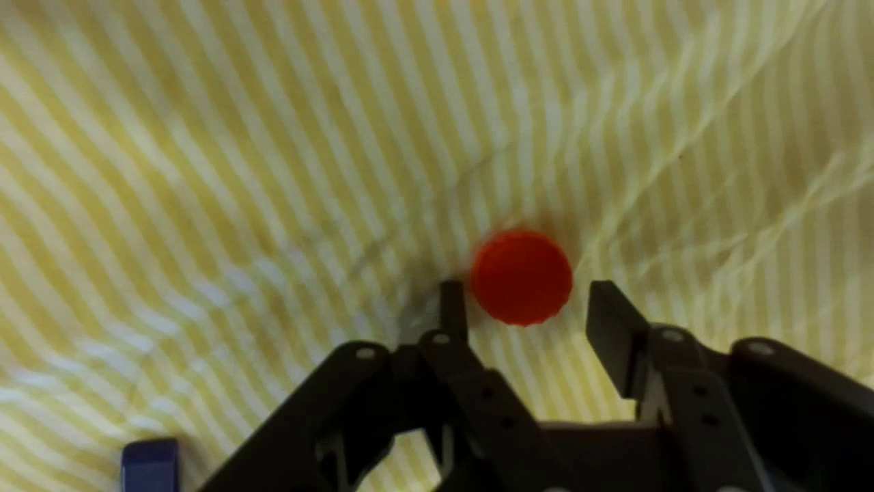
Before I do anything, I need to know how wide the chip is.
A: 2.0 inches
B: 1.3 inches
B
Work out how far the chip located at (x=522, y=277) is from the sheet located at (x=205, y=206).
A: 3.7 inches
B: 6.4 inches
C: 11.2 inches
D: 2.1 inches
A
what is distance of the sheet to the camera
A: 5.1 inches
B: 0.6 inches
C: 2.4 inches
D: 1.2 inches
A
